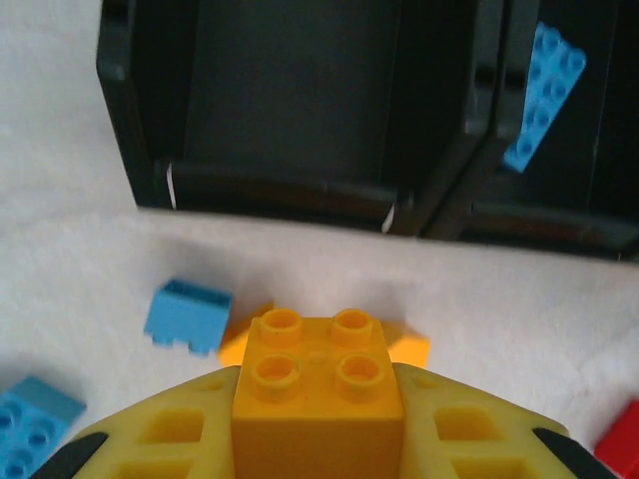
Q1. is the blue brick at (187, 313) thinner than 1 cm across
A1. no

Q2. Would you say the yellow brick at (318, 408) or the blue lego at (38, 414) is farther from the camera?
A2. blue lego

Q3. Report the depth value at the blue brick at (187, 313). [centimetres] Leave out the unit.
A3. 16

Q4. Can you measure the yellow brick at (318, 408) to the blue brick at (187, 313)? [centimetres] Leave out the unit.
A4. 11

